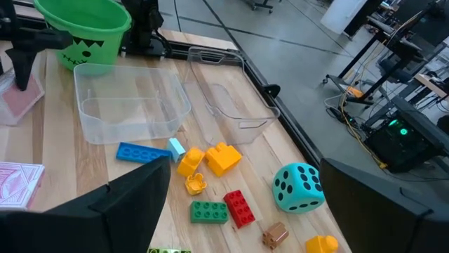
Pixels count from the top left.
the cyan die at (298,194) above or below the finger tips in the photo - below
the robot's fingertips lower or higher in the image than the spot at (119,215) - higher
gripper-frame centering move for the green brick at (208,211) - 39 millimetres left; 220 millimetres down
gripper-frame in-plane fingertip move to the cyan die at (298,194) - 134 millimetres right; 223 millimetres down
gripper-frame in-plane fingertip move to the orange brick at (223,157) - 13 millimetres left; 173 millimetres down
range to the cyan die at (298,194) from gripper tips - 379 millimetres
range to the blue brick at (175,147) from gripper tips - 356 millimetres
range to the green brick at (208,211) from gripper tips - 316 millimetres
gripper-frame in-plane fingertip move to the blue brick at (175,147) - 106 millimetres left; 139 millimetres down
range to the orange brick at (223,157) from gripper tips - 376 millimetres
